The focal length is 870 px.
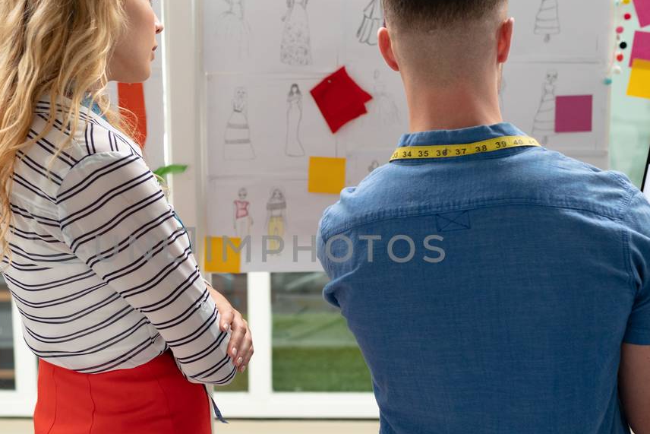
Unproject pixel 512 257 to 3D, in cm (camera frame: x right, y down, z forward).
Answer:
(19, 4, 90)

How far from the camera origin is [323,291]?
100 centimetres

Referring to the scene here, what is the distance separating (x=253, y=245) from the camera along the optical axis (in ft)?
6.42

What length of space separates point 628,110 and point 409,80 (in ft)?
4.13

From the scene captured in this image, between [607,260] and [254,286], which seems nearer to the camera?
[607,260]

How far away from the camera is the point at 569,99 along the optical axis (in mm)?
1915

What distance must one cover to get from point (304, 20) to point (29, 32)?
83cm

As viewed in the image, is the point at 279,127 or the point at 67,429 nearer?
the point at 67,429

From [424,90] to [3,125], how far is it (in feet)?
1.90

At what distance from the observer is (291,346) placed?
226 cm

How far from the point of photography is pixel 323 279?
2221 mm

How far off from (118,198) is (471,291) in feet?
1.58

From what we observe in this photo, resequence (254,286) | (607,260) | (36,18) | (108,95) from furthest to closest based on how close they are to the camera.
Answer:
(254,286)
(108,95)
(36,18)
(607,260)

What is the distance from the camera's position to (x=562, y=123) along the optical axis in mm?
1924

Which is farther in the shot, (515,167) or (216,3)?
(216,3)

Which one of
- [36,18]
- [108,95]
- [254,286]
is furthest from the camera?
[254,286]

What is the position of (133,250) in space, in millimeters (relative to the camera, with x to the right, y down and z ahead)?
(-253, 44, 1131)

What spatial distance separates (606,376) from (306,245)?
1.09m

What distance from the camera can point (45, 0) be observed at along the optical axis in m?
1.18

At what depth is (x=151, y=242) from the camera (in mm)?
1138

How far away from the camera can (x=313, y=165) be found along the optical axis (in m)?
1.93

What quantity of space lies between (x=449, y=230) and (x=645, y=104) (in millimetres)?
1351

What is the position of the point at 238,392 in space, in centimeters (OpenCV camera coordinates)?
(-23, 46, 228)
